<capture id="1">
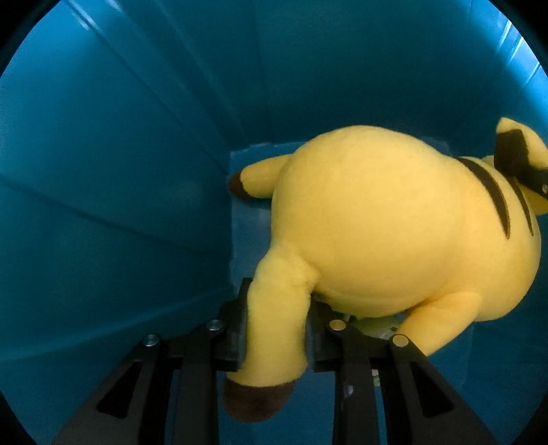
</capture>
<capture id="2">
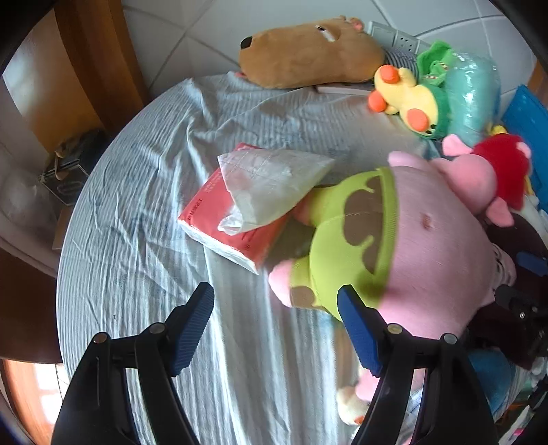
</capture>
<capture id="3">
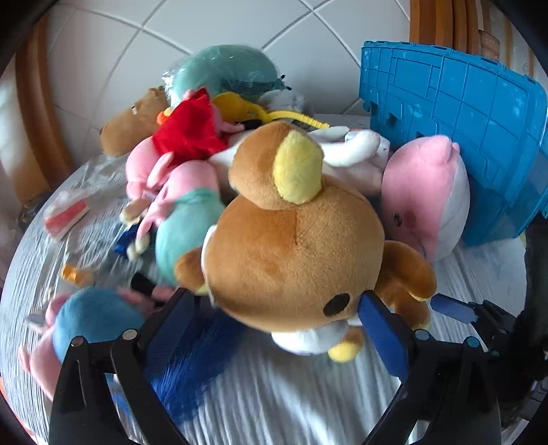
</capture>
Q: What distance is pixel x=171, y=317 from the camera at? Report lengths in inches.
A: Approximately 3.1 in.
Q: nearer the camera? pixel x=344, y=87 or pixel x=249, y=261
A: Pixel x=249, y=261.
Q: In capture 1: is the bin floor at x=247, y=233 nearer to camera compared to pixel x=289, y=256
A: No.
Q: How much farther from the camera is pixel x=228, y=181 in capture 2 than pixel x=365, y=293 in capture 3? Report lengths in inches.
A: 3.2 in.
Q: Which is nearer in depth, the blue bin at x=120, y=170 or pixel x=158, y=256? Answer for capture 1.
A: The blue bin at x=120, y=170.
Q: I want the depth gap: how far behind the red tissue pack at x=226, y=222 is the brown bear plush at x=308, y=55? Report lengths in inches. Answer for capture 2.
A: Approximately 3.9 in.
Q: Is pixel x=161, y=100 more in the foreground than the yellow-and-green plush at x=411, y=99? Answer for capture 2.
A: No.
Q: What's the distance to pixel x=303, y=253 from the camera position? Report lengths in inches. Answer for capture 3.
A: Approximately 3.3 in.
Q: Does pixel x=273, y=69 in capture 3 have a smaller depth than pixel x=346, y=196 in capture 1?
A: No.
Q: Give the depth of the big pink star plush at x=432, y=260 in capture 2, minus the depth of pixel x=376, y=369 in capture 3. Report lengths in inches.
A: -2.2 in.
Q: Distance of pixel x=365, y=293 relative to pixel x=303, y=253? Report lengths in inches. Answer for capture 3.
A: Approximately 1.6 in.
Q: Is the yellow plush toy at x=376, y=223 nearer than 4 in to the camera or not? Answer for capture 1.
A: Yes.
